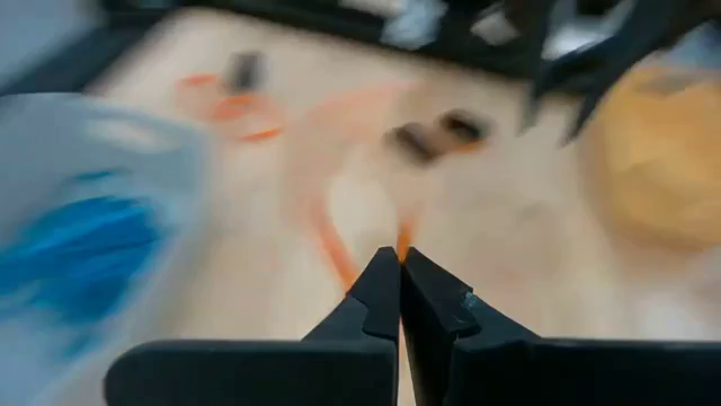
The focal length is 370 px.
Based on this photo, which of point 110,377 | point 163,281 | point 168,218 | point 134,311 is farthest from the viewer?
point 168,218

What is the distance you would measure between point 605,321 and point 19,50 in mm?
630

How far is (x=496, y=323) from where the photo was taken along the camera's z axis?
0.207 ft

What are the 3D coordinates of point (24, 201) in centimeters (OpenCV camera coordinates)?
(-24.8, -0.4, 26.4)

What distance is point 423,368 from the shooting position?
0.255 ft

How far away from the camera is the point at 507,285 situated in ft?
1.025

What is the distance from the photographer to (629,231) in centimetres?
36.8

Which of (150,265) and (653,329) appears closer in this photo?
(150,265)

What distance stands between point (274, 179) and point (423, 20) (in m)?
0.324

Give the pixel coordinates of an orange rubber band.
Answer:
(402,239)

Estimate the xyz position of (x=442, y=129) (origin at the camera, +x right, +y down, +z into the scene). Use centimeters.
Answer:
(9.0, -8.8, 41.7)

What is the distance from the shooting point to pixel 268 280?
0.935 feet

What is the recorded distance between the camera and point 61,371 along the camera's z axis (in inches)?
8.96

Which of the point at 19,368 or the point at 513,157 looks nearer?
the point at 19,368

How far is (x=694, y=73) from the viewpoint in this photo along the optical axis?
42.3cm

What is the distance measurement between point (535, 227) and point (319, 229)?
0.209m

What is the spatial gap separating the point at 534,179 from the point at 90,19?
55.4 centimetres

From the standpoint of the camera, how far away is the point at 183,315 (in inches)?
10.26
